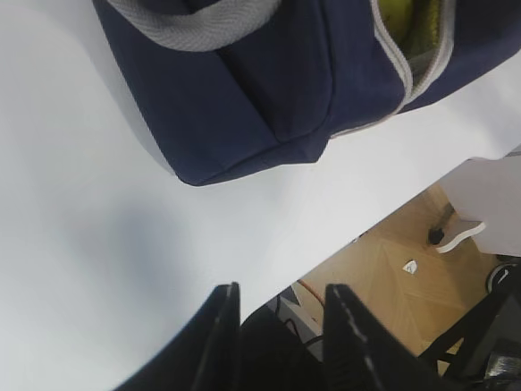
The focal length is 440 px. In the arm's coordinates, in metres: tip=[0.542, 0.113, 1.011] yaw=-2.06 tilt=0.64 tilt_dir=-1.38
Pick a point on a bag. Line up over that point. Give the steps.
Bag: at (244, 85)
Where the gripper would land: (122, 247)
Error right in the picture: about 0.027 m
Error up in the picture: about 0.087 m
Picture right, in the arm's axes = (cos(yaw), sin(yaw)) = (cos(-2.06), sin(-2.06)) = (-0.470, -0.883)
Picture up, in the arm's axes = (-sin(yaw), cos(yaw)) = (0.883, -0.470)
Move = error right * picture right + error up * picture up = 0.027 * (-0.470, -0.883) + 0.087 * (0.883, -0.470) = (0.064, -0.065) m
Goal = tip + move = (0.542, 0.113) + (0.064, -0.065) = (0.606, 0.048) m
Distance to move = sqrt(0.064^2 + (-0.065)^2) = 0.091 m
Lined up before the move (within 0.02 m)? 0.091 >= 0.02, so no
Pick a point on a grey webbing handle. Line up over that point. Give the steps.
Grey webbing handle: at (226, 21)
Where the gripper would land: (122, 247)
Error right in the picture: about 0.007 m
Error up in the picture: about 0.102 m
Picture right, in the arm's axes = (cos(yaw), sin(yaw)) = (cos(-2.06), sin(-2.06)) = (-0.470, -0.883)
Picture up, in the arm's axes = (-sin(yaw), cos(yaw)) = (0.883, -0.470)
Move = error right * picture right + error up * picture up = 0.007 * (-0.470, -0.883) + 0.102 * (0.883, -0.470) = (0.087, -0.054) m
Goal = tip + move = (0.542, 0.113) + (0.087, -0.054) = (0.629, 0.059) m
Distance to move = sqrt(0.087^2 + (-0.054)^2) = 0.102 m
Lined up before the move (within 0.02 m)? 0.102 >= 0.02, so no
